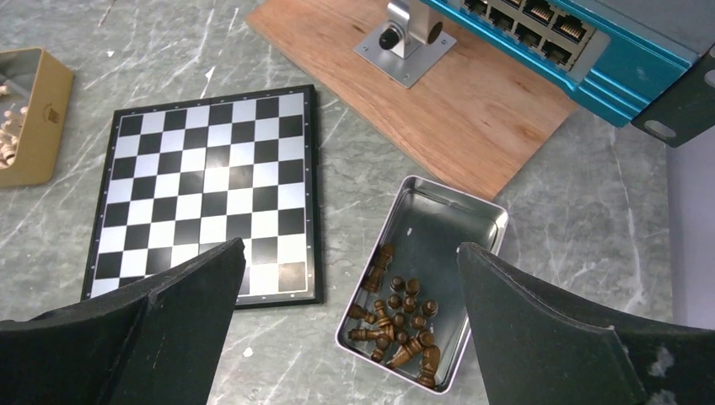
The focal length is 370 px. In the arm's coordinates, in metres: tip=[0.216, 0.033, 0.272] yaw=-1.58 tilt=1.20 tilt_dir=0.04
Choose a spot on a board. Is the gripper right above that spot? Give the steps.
Board: pixel (212, 164)
Where the gripper would land: (389, 295)
Offset right in the picture ≈ -0.220 m
Offset up in the picture ≈ 0.162 m
Picture right, in the arm's axes = (cos(yaw), sin(yaw)) = (cos(-1.58), sin(-1.58)) = (-0.009, -1.000)
Picture up, in the arm's axes = (-sin(yaw), cos(yaw)) = (1.000, -0.009)
Move = offset right × picture right + offset up × picture up = -0.220 × (-0.009, -1.000) + 0.162 × (1.000, -0.009) = (0.164, 0.219) m
Target = tip + move = (0.216, 0.033) + (0.164, 0.219) = (0.380, 0.252) m
Length of the move = √(0.164² + 0.219²) = 0.274 m
Lined up (within 0.02 m)? 0.274 ≥ 0.02, so no
